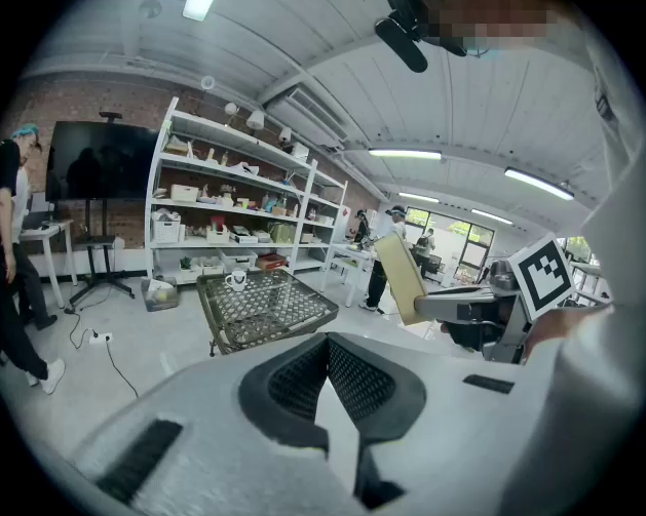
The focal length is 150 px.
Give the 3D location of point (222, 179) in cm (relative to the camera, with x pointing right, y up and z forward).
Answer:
(-142.8, 112.3, 183.3)

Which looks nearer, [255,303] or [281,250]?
[255,303]

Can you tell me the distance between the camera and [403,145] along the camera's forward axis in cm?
224.9

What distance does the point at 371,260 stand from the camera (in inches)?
82.30

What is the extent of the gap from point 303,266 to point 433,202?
5463mm

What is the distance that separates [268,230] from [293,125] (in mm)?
1854

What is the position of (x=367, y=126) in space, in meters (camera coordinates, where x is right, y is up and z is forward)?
(0.764, 2.282, 2.152)

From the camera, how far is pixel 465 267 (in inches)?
175.10

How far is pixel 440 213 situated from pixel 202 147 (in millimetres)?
6853

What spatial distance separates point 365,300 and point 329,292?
1.912ft

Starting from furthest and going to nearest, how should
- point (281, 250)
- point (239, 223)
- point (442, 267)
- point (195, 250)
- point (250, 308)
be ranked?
point (442, 267), point (281, 250), point (239, 223), point (195, 250), point (250, 308)

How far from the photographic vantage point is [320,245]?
3050 millimetres

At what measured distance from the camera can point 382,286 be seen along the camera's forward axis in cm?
207.5

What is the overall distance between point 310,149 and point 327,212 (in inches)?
55.36

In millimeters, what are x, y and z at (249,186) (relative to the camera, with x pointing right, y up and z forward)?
(-1161, 1130, 2173)

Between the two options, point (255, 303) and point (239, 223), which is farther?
point (239, 223)

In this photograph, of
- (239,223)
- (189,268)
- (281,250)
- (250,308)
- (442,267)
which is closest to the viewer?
(250,308)

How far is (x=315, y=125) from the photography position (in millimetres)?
2029

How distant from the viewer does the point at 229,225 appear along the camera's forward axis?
2122mm

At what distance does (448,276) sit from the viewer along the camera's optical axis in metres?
4.646

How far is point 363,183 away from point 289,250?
3098mm

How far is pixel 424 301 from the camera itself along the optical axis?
0.169 metres

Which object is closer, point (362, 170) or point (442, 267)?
point (362, 170)
